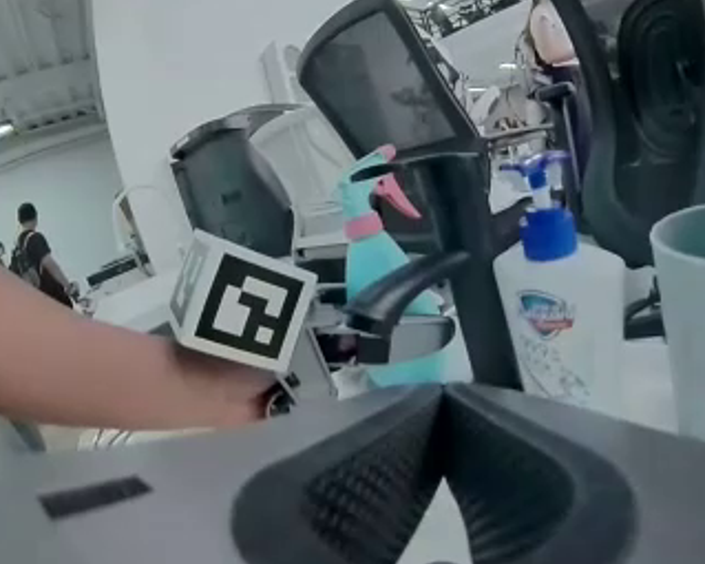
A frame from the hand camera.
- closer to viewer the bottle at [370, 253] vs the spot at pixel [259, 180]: The bottle at [370, 253].
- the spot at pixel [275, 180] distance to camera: 143.0 cm.
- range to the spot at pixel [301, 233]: 141.7 cm.
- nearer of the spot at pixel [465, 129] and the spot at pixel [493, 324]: The spot at pixel [493, 324].
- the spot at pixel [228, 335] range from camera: 20.2 cm.
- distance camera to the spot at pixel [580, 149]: 55.8 cm.
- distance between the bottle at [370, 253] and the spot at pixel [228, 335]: 12.7 cm.
